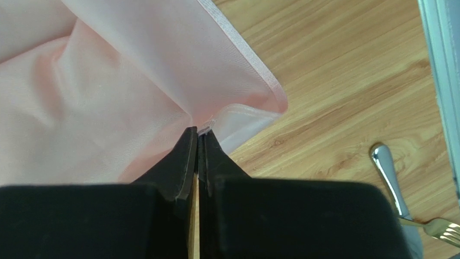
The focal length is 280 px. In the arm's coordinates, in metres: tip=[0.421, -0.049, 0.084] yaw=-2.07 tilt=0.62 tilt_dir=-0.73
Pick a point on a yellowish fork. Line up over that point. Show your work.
Yellowish fork: at (446, 228)
Where the gripper would land: (184, 104)
Error right in the picture: about 0.280 m
Error up in the picture: about -0.159 m
Picture right, in the arm's axes = (cos(yaw), sin(yaw)) = (cos(-2.07), sin(-2.07)) = (-0.479, -0.878)
Picture up, in the arm's axes = (-sin(yaw), cos(yaw)) = (0.878, -0.479)
Move = error right * picture right + error up * picture up = 0.280 * (-0.479, -0.878) + (-0.159) * (0.878, -0.479) = (-0.274, -0.170) m
New position = tip + move = (0.421, -0.049) + (-0.274, -0.170) = (0.147, -0.219) m
Distance to move = sqrt((-0.274)^2 + (-0.170)^2) = 0.322 m
Lined up to begin with (within 0.02 m)? 0.322 >= 0.02, so no
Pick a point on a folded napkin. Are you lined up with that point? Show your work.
Folded napkin: at (54, 77)
Where the gripper would land: (184, 104)
Error right in the picture: about -0.088 m
Error up in the picture: about 0.023 m
Picture right, in the arm's axes = (cos(yaw), sin(yaw)) = (cos(-2.07), sin(-2.07)) = (-0.479, -0.878)
Picture up, in the arm's axes = (-sin(yaw), cos(yaw)) = (0.878, -0.479)
Move = error right * picture right + error up * picture up = -0.088 * (-0.479, -0.878) + 0.023 * (0.878, -0.479) = (0.062, 0.066) m
New position = tip + move = (0.421, -0.049) + (0.062, 0.066) = (0.483, 0.017) m
Distance to move = sqrt(0.062^2 + 0.066^2) = 0.091 m
Lined up (within 0.02 m)? 0.091 >= 0.02, so no
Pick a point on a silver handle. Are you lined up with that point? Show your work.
Silver handle: at (386, 172)
Where the gripper would land: (184, 104)
Error right in the picture: about 0.191 m
Error up in the picture: about -0.081 m
Picture right, in the arm's axes = (cos(yaw), sin(yaw)) = (cos(-2.07), sin(-2.07)) = (-0.479, -0.878)
Picture up, in the arm's axes = (-sin(yaw), cos(yaw)) = (0.878, -0.479)
Move = error right * picture right + error up * picture up = 0.191 * (-0.479, -0.878) + (-0.081) * (0.878, -0.479) = (-0.163, -0.129) m
New position = tip + move = (0.421, -0.049) + (-0.163, -0.129) = (0.258, -0.178) m
Distance to move = sqrt((-0.163)^2 + (-0.129)^2) = 0.208 m
Lined up (within 0.02 m)? 0.208 >= 0.02, so no
